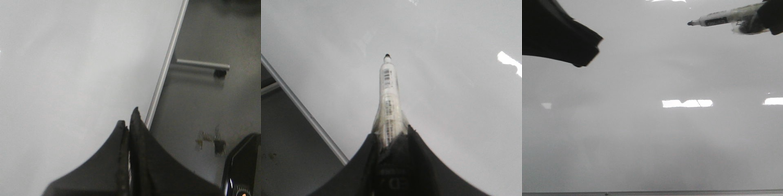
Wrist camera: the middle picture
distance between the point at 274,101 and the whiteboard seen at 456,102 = 1.147 meters
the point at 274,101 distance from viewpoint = 1.152 meters
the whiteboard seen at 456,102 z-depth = 0.286 meters
